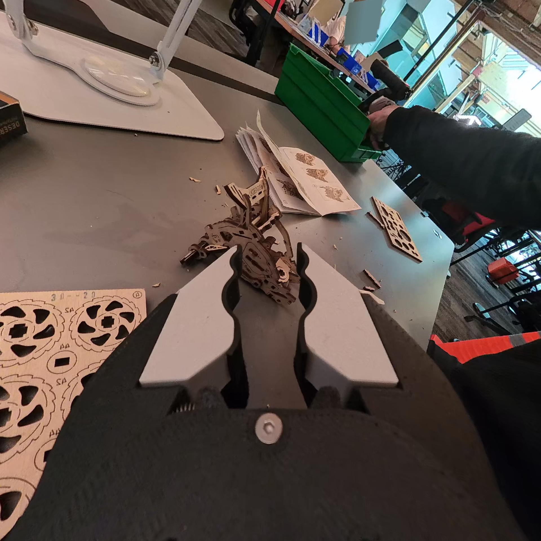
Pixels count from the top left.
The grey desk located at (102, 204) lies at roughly 0.175 meters from the camera.
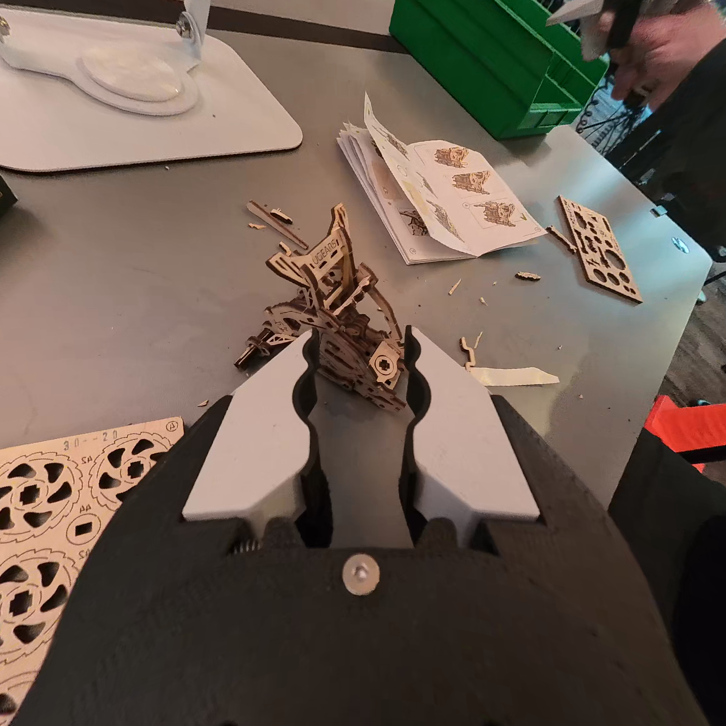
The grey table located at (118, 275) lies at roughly 0.174 meters from the camera.
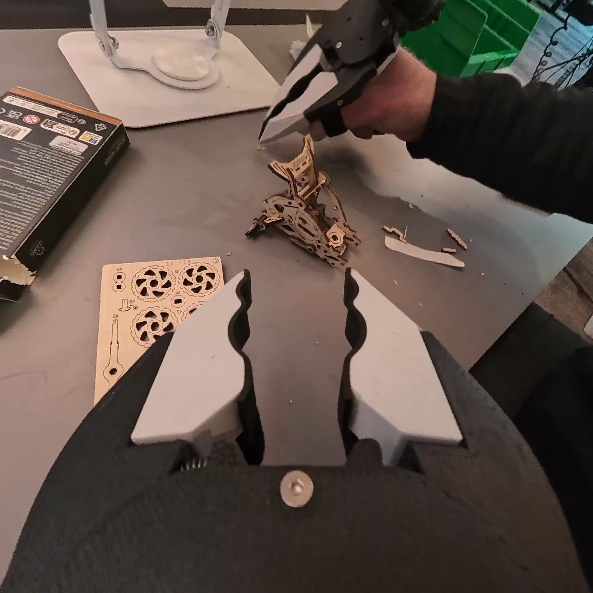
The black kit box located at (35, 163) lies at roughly 0.215 meters from the camera.
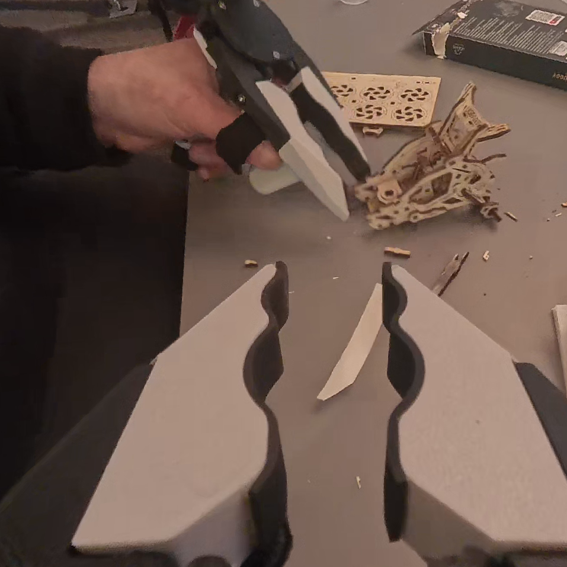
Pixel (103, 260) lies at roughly 0.379 meters from the camera.
